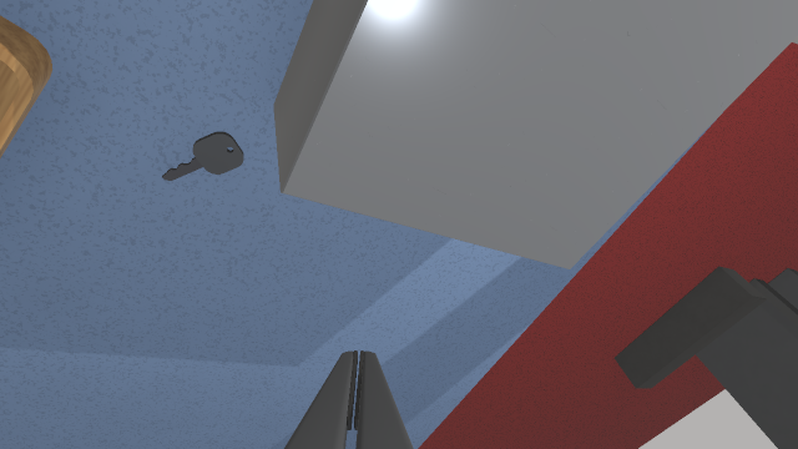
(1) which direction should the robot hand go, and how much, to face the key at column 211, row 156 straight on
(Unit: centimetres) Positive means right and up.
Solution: (-9.9, +2.2)
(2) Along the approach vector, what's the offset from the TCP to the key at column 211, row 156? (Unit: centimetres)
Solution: 14.3
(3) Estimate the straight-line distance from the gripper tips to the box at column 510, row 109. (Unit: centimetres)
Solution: 12.2
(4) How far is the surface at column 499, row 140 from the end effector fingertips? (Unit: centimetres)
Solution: 11.6
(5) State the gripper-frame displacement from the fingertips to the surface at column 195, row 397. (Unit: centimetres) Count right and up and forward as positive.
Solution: (-18.5, -24.1, +18.4)
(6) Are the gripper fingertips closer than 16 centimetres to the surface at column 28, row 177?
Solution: No.
